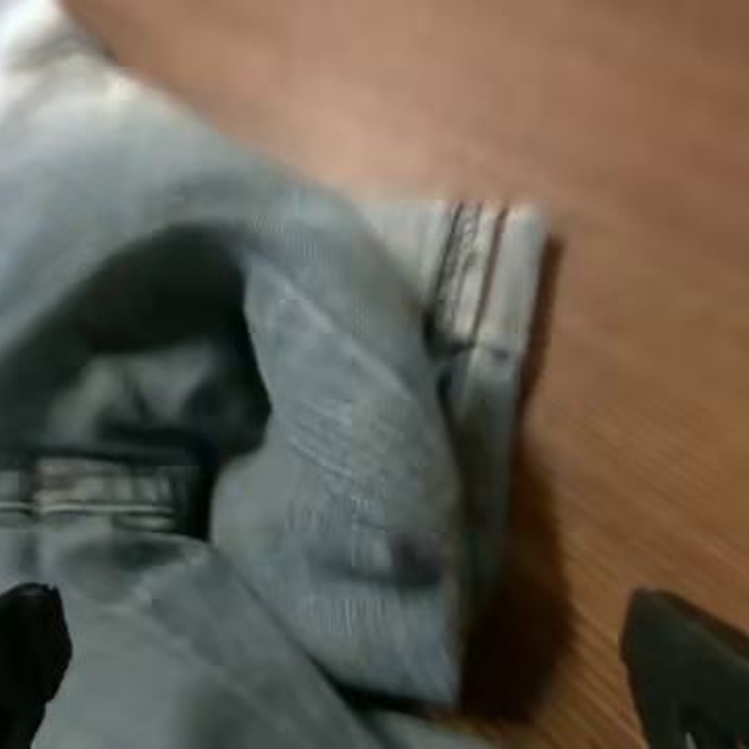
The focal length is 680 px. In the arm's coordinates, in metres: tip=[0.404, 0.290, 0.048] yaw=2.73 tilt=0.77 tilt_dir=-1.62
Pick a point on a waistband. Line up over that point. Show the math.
Waistband: pixel (373, 523)
Where the gripper would land: (417, 604)
Gap right in the image ≈ -0.007 m
Gap up in the image ≈ 0.016 m
Image right, in the arm's axes = (cos(yaw), sin(yaw)) = (cos(2.73), sin(2.73)) = (-0.916, 0.400)
Image up, in the arm's axes = (-sin(yaw), cos(yaw)) = (-0.400, -0.916)
Move = gap right × image right + gap up × image up = -0.007 × (-0.916, 0.400) + 0.016 × (-0.400, -0.916) = (0.000, -0.017) m
Target = tip + move = (0.404, 0.290) + (0.000, -0.017) = (0.404, 0.273) m
Distance to move = √(0.000² + (-0.017)²) = 0.017 m
Already lined up (within 0.02 m)? 0.017 < 0.02, so yes
